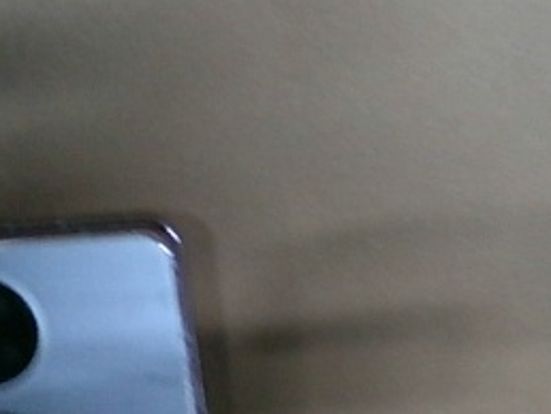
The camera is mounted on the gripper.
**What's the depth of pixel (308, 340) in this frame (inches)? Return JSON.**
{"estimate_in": 9}

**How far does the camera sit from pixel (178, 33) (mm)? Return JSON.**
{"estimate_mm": 199}

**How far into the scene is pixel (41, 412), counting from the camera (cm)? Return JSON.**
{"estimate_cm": 20}

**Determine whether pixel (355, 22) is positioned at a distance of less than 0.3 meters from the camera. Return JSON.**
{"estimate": true}

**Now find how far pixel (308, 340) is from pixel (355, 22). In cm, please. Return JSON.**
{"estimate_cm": 8}

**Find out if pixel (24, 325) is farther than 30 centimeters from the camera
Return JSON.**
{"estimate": false}

